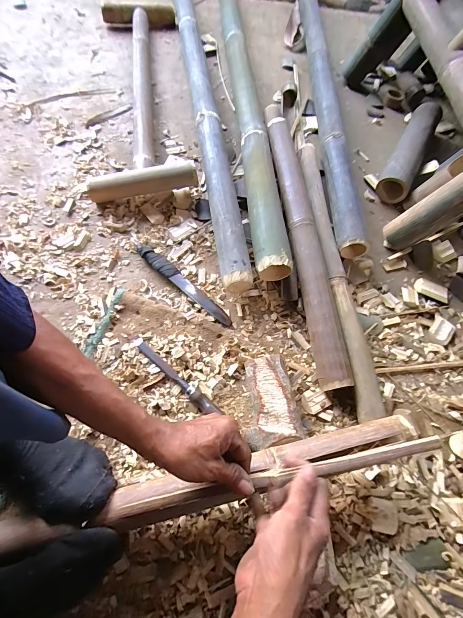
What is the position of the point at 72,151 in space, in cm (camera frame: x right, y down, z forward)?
(-39.9, -39.4, 73.5)

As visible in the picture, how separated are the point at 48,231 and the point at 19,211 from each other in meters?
0.088

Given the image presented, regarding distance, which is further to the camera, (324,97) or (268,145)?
(324,97)

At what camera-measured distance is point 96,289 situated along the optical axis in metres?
0.613

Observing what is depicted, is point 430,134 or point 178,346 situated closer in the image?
point 178,346

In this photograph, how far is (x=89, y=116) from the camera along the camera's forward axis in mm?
792

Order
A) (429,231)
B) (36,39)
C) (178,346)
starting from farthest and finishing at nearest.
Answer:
(36,39)
(429,231)
(178,346)

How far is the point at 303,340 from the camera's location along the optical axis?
0.597 m

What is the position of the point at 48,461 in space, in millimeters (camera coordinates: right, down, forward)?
(-263, 218, 432)

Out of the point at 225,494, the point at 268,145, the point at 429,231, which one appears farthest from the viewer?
the point at 268,145

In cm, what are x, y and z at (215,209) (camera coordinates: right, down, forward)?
(-3.4, -21.1, 63.3)

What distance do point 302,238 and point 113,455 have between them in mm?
528

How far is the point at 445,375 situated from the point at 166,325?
1.801ft

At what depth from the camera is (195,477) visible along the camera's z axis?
0.342 metres

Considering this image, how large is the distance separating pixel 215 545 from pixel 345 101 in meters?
1.137

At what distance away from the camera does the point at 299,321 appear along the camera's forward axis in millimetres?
624

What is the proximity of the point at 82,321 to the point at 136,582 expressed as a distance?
1.386 feet

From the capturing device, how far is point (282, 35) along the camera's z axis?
1.011 meters

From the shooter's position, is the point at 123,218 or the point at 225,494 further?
the point at 123,218

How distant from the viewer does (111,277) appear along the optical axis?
0.626 m

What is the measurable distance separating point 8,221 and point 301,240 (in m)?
0.638

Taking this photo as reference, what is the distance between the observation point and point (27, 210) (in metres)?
0.662

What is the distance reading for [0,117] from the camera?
76.6 cm
